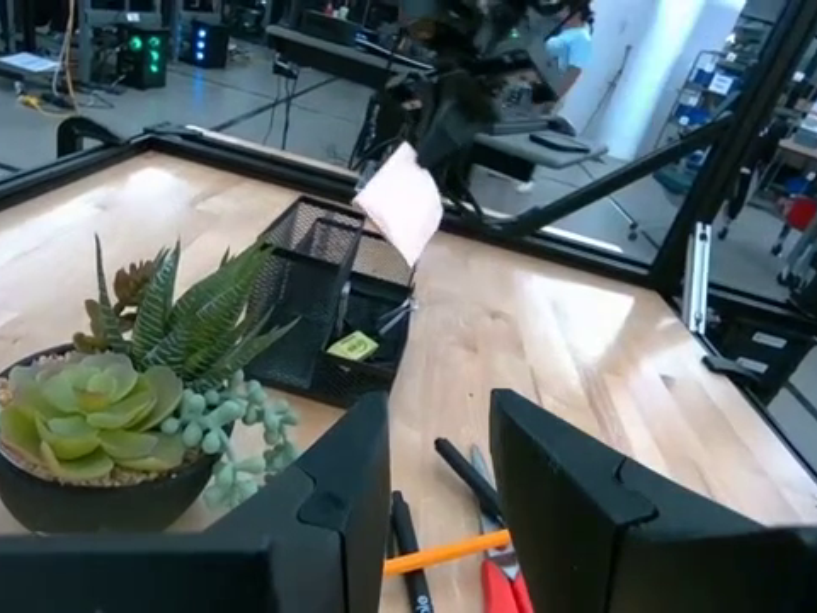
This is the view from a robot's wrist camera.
[request] Find how much the black pen at (411, 584) is above or below the end effector axis, per the wrist camera.
(A) up 15 centimetres
(B) down 15 centimetres
[reply] (B) down 15 centimetres
[request] How far ahead of the fingertips, along the approach axis, is the orange pencil?
(A) 12 centimetres
(B) 6 centimetres
[reply] (A) 12 centimetres
[request] The black organizer at (336, 278): how far in front of the fingers, along the direction the hand points?
(A) 128 centimetres
(B) 42 centimetres
(C) 73 centimetres
(D) 24 centimetres
[reply] (D) 24 centimetres
[request] In this wrist-cam shot, should you move up or down to point straight at the orange pencil?
(A) down
(B) up
[reply] (A) down
